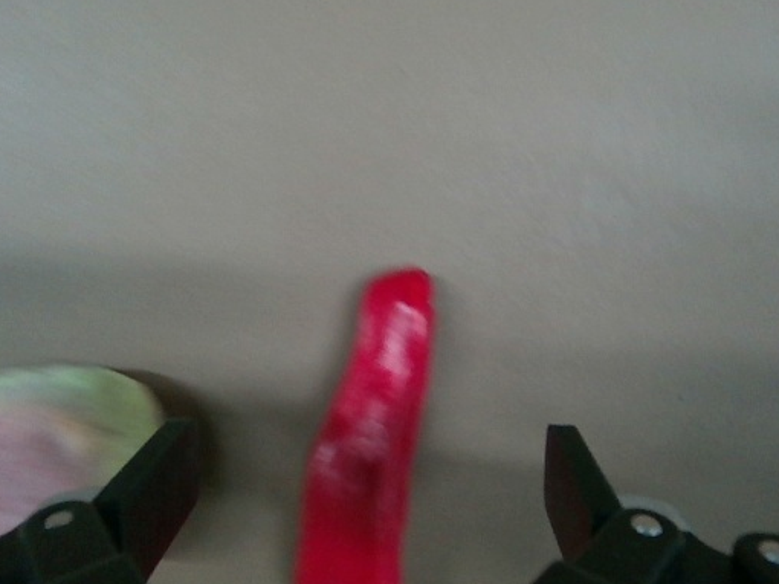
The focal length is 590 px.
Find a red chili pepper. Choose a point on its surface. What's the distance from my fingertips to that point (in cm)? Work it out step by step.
Where the fingertips would meet: at (372, 458), depth ≈ 16.4 cm
Red chili pepper: at (370, 434), depth ≈ 20.8 cm
Forward = object depth - fingertip depth = 20.8 - 16.4 = 4.4 cm
Right of the fingertips ≈ -0.3 cm
Down from the fingertips ≈ 0.8 cm
Straight-line distance = sqrt(forward^2 + right^2 + down^2) = sqrt(4.4^2 + (-0.3)^2 + 0.8^2) = 4.5 cm
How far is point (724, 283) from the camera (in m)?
0.252
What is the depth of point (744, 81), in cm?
25.4
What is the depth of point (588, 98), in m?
0.248
